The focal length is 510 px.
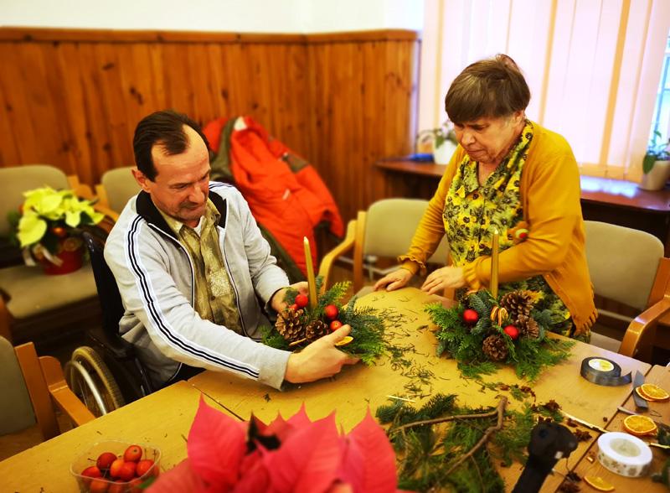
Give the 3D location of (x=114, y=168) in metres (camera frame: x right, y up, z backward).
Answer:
(-1.46, 0.52, -3.39)

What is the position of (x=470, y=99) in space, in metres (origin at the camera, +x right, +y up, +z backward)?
(0.37, 0.40, -1.40)

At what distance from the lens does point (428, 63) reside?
3.45 meters

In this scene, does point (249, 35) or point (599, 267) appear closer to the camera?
point (599, 267)

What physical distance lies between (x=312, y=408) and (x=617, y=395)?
2.30ft

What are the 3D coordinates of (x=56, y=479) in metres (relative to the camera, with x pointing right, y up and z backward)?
(-0.53, -0.44, -0.98)

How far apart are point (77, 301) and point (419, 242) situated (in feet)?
5.71

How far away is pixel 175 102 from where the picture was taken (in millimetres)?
3555

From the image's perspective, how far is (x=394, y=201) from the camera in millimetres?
2553

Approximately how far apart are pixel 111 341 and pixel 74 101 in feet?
7.06

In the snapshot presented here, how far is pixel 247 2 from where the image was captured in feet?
12.3

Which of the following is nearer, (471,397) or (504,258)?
(471,397)

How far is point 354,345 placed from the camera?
1327 millimetres

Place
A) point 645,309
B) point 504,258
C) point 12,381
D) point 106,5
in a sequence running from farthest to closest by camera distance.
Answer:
point 106,5, point 645,309, point 504,258, point 12,381

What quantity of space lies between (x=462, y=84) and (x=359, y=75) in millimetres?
2402

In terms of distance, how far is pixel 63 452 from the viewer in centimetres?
105

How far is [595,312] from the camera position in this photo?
1.67m

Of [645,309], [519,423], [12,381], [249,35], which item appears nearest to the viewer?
[519,423]

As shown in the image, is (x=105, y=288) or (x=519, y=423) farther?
(x=105, y=288)

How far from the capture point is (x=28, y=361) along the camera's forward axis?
1.31m

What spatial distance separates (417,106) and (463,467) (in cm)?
303

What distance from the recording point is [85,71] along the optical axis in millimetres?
3119

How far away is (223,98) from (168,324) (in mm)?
2823
